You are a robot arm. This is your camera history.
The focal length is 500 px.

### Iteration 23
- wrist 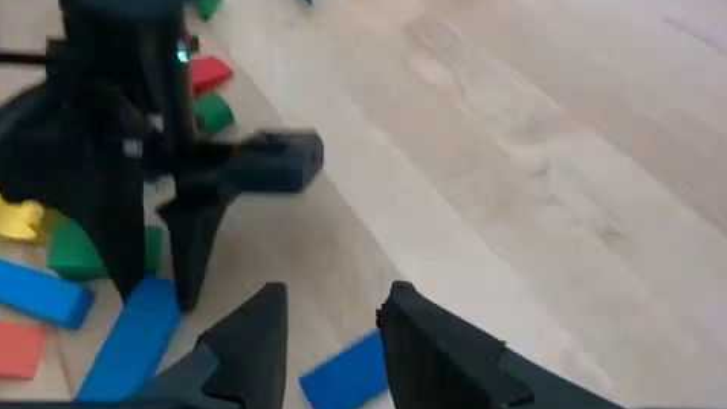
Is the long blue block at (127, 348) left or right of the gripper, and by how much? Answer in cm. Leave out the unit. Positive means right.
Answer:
-10.0

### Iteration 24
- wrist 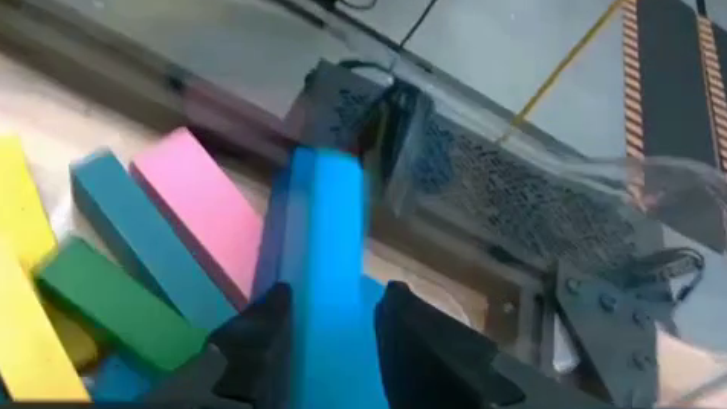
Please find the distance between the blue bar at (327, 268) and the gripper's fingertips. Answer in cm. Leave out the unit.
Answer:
1.6
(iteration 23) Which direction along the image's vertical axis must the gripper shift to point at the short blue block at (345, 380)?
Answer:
down
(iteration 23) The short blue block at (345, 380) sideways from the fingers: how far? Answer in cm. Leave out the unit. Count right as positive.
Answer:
1.3
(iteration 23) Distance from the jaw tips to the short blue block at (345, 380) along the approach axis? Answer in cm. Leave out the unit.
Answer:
9.4
